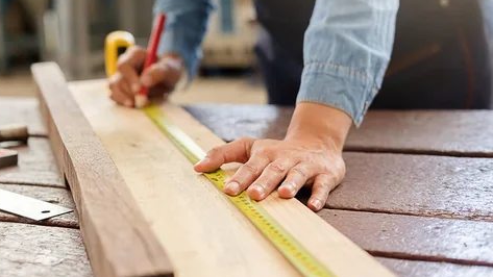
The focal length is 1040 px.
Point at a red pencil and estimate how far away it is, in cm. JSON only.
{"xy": [150, 57], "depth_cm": 177.9}
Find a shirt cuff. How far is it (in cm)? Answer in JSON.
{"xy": [338, 89], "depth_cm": 134.4}
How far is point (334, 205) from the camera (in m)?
1.24
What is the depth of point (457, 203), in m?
1.23
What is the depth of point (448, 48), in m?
1.83
